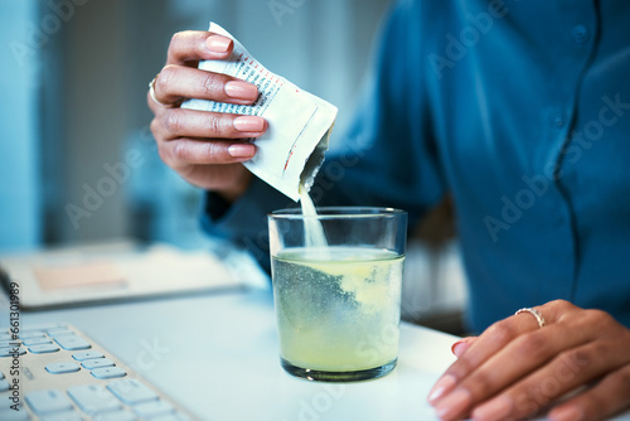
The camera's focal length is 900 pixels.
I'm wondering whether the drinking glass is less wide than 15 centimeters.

Yes

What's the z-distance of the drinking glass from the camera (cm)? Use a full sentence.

Seen from the camera, the drinking glass lies at a depth of 49.5 centimeters.

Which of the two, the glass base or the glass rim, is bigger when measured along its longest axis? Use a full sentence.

Regardless of how they appear in the image, the bigger of the glass base and the glass rim is the glass rim.

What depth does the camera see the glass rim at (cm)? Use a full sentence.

The glass rim has a depth from the camera of 56.4 centimeters.

